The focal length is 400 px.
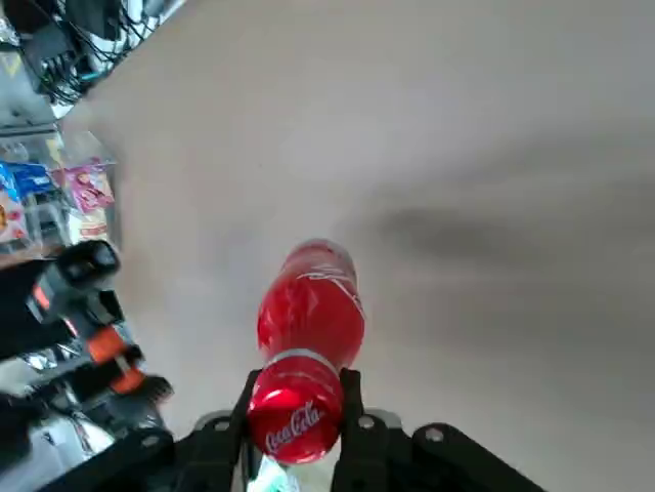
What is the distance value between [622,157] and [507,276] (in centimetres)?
16.4

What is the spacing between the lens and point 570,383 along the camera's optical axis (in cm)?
44.5

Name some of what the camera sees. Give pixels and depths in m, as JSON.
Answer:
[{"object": "red bottle", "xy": [312, 328], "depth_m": 0.164}]

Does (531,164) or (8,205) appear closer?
(531,164)

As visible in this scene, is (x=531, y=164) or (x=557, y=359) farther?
(x=557, y=359)

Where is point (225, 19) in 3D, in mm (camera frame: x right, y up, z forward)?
(-162, 358, 619)

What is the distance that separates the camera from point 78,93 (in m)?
1.043

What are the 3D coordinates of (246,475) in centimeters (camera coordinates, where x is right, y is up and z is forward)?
(-2.4, -6.7, 11.6)

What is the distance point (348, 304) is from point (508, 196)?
0.311m

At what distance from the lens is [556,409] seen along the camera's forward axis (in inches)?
18.26

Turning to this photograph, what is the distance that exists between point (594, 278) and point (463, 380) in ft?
0.724

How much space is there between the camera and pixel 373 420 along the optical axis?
0.109 meters

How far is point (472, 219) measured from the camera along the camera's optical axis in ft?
1.511

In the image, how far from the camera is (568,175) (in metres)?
0.384

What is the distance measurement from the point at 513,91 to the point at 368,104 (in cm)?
17.4

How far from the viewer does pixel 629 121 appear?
13.46 inches

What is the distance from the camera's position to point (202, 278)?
3.029ft

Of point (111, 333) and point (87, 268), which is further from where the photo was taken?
point (111, 333)
